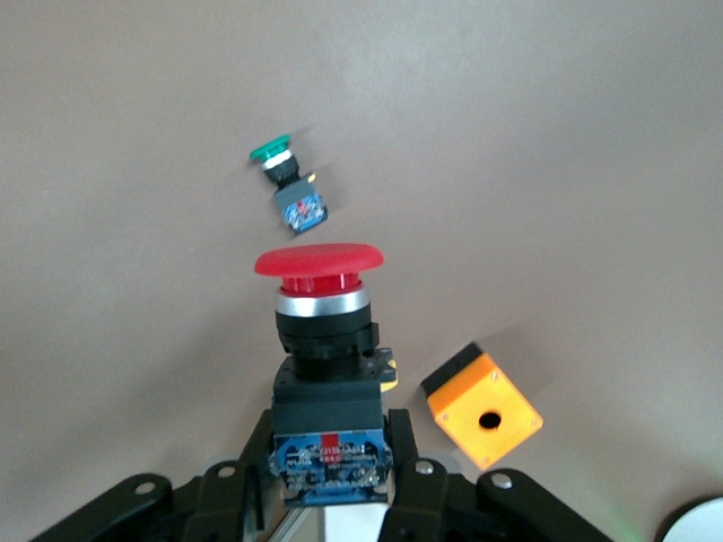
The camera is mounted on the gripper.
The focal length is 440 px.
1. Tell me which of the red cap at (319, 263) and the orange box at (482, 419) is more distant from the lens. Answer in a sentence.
Of the red cap at (319, 263) and the orange box at (482, 419), the one farther from the camera is the orange box.
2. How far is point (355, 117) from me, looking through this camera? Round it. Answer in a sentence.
The distance from the camera to point (355, 117) is 38 cm.
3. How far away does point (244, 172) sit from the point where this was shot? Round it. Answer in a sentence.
The distance from the camera to point (244, 172) comes out to 38 cm.
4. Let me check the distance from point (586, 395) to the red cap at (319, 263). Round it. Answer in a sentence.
The direct distance between point (586, 395) and the red cap at (319, 263) works out to 45 cm.
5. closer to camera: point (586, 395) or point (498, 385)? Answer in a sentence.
For point (586, 395) versus point (498, 385), closer to the camera is point (498, 385).
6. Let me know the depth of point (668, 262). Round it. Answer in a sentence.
The distance from the camera to point (668, 262) is 44 cm.
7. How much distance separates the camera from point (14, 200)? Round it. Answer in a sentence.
The camera is separated from point (14, 200) by 37 cm.
